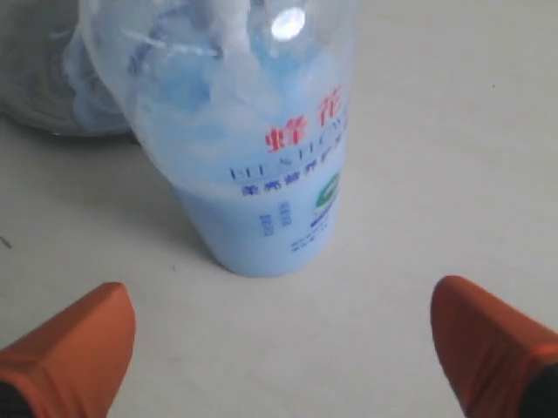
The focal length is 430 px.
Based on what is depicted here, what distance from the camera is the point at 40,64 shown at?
35.8cm

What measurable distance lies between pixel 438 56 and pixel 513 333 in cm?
28.6

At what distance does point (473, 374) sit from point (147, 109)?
4.27 inches

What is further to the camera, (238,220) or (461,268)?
(461,268)

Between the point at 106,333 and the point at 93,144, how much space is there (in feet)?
0.83

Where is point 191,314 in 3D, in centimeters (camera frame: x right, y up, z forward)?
(-5.0, -7.1, 25.0)

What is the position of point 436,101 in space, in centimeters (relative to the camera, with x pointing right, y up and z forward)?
(11.3, 6.5, 30.7)

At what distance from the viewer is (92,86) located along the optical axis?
0.34m

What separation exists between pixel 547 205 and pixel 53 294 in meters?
0.30

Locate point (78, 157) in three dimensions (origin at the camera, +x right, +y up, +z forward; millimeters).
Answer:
(-144, 26, 313)

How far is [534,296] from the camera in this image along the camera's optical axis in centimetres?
23.7

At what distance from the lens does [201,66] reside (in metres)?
0.11

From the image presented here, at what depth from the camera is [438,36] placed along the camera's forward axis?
33.7 cm

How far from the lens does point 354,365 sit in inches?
9.00

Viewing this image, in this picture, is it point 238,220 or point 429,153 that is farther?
point 429,153

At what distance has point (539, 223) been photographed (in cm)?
25.7

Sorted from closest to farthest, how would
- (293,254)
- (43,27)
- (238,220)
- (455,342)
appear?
1. (455,342)
2. (238,220)
3. (293,254)
4. (43,27)

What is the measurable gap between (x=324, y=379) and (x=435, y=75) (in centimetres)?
22.5

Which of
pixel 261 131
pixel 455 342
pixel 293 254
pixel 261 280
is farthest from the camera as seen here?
pixel 261 280

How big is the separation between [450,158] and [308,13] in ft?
0.66

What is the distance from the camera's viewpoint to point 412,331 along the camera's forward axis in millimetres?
234

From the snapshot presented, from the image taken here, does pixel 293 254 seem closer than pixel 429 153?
Yes

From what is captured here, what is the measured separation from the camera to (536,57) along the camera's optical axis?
0.32 metres
